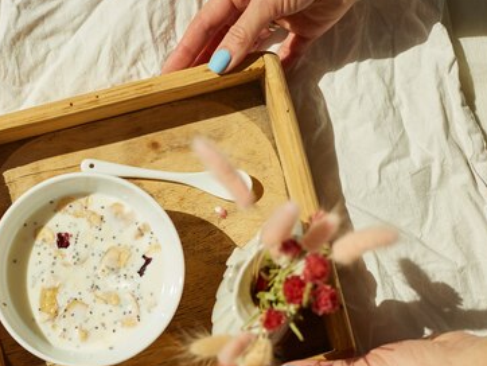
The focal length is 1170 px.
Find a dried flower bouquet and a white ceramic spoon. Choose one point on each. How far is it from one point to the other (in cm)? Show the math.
Dried flower bouquet: at (277, 287), depth ≈ 70.9 cm
White ceramic spoon: at (166, 176), depth ≈ 82.8 cm
Difference in the image plane ≈ 9.8 cm
Depth difference = 82.8 − 70.9 = 11.9 cm
Total distance = √(difference in the image plane² + depth difference²) = √(9.8² + 11.9²) = 15.4 cm
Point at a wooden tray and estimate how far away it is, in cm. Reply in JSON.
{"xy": [206, 236], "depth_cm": 83.2}
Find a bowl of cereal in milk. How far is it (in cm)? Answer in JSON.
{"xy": [85, 271], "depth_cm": 80.8}
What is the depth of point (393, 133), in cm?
87.6
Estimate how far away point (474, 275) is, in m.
0.872
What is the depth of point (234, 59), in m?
0.807
